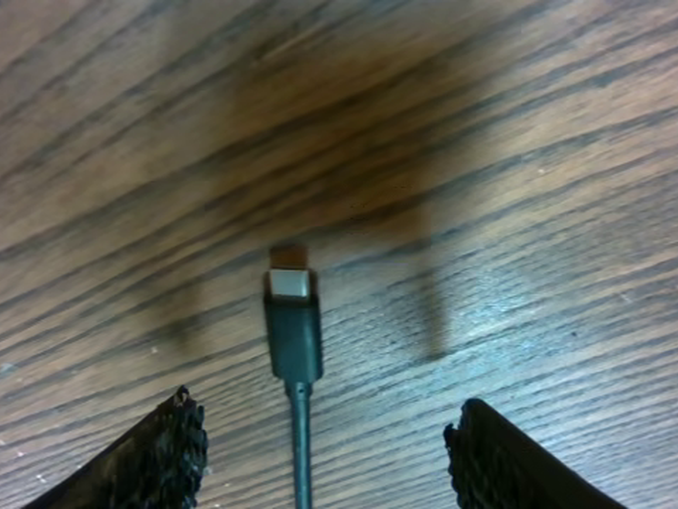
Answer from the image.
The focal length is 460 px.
Comparing how far the surface at (0, 291) and the surface at (9, 55) are from the camera, the nearer is the surface at (9, 55).
The surface at (314, 77) lies at roughly 83 mm from the camera.
The z-distance from the camera to the surface at (291, 299) is 98 mm.
Between the surface at (314, 77) and the surface at (595, 190), the distance is 60 mm.
The surface at (469, 21) lies at roughly 79 mm from the camera.
